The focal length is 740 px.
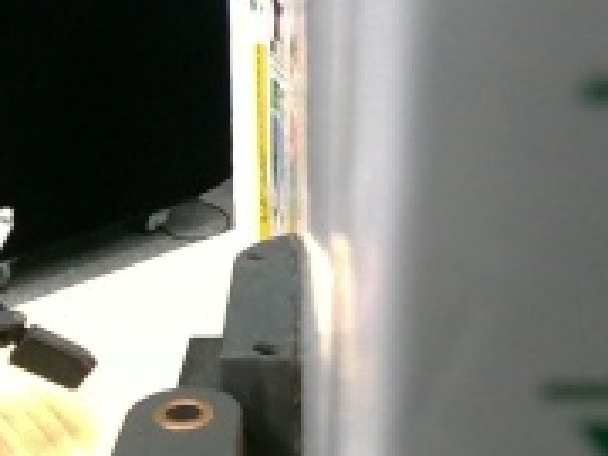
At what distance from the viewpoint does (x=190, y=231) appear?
1.81m

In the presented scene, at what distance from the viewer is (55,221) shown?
1563 mm

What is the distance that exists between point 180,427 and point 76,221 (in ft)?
5.23

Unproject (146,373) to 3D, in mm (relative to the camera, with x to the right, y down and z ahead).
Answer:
(-94, 87, 435)

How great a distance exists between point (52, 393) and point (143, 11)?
46.48 inches

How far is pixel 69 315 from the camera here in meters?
0.49

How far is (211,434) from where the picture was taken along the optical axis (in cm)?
7.8

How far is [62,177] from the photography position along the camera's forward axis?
1.52 m

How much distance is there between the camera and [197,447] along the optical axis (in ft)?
0.25

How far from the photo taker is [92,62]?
1.45 meters

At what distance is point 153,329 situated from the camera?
0.48 meters

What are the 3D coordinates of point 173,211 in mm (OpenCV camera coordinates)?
(-331, -42, 1873)

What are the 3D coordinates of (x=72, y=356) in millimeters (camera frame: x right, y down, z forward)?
(-123, 69, 388)

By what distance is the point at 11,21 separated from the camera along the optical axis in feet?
4.29
